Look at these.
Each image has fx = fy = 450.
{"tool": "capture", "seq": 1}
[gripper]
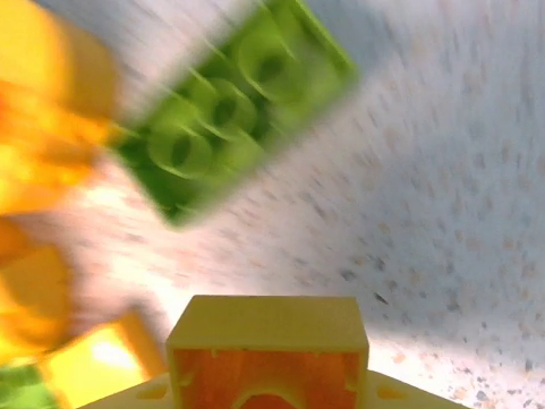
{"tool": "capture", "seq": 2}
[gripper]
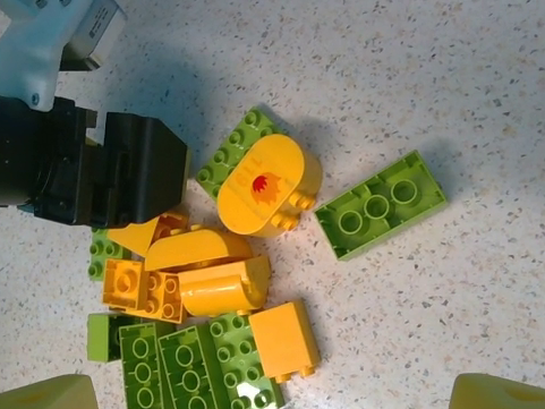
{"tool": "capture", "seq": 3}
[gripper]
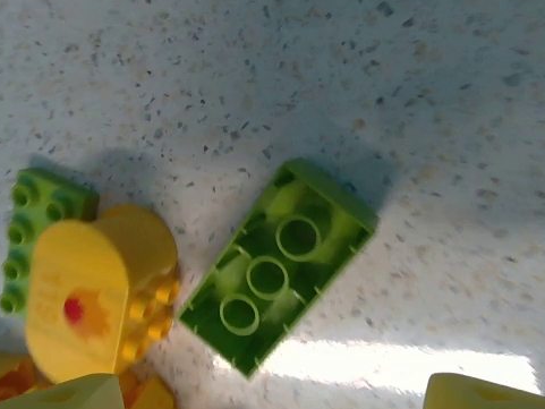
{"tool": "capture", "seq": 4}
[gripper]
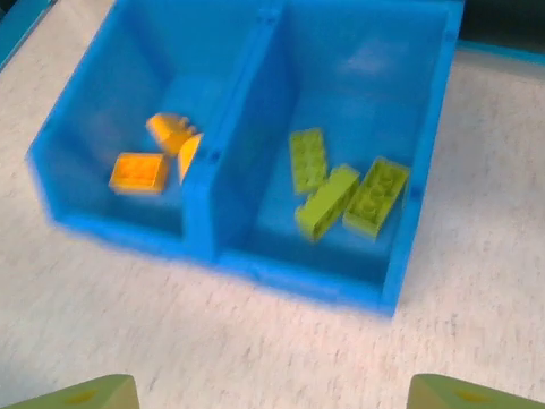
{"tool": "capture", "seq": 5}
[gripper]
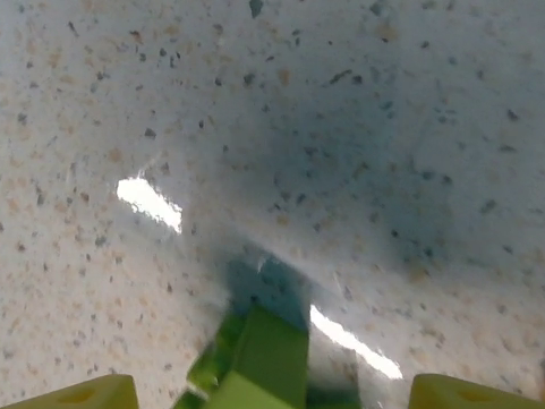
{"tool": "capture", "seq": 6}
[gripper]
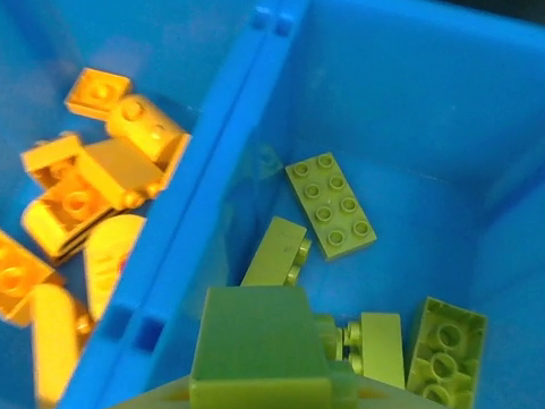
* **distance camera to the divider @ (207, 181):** 6 in.
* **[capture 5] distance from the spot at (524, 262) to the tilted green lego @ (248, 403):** 3 in.
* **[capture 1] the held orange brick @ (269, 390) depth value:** 3 in.
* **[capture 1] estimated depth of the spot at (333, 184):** 5 in.
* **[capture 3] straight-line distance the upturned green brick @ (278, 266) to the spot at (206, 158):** 2 in.
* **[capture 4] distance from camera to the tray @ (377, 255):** 15 in.
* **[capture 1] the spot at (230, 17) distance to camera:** 5 in.
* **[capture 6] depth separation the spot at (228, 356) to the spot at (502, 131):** 6 in.
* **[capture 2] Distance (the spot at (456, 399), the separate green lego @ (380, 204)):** 6 in.
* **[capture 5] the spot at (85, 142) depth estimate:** 5 in.
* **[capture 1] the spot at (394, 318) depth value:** 5 in.
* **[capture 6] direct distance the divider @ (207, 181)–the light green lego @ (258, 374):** 4 in.
